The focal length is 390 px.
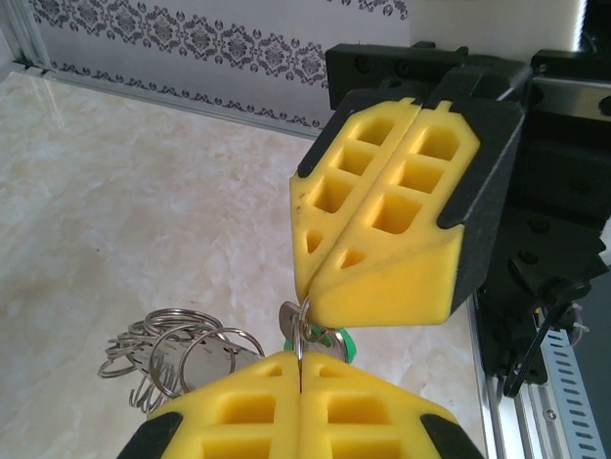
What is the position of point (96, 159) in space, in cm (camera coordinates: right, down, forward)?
(-28.3, -9.5, 51.2)

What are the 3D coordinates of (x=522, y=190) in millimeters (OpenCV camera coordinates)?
(73, -13, 129)

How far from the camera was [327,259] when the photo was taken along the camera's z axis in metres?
0.095

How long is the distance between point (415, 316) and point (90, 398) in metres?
0.354

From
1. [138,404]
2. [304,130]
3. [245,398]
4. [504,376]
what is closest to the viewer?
[245,398]

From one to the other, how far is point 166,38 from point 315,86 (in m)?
0.250

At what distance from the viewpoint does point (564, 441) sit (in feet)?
1.294

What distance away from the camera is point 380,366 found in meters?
0.409

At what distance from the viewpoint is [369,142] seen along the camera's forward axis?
0.117 m

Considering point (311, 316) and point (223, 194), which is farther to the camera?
point (223, 194)

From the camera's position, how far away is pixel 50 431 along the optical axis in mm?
322

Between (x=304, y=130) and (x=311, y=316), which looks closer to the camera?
(x=311, y=316)

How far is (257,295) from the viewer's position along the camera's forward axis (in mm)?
434

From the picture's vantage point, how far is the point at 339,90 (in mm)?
150

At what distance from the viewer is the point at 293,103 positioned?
2.203 feet

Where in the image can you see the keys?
[287,322]

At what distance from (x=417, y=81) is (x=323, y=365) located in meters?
0.093

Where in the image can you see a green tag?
[346,341]

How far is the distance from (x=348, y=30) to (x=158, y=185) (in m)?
0.352
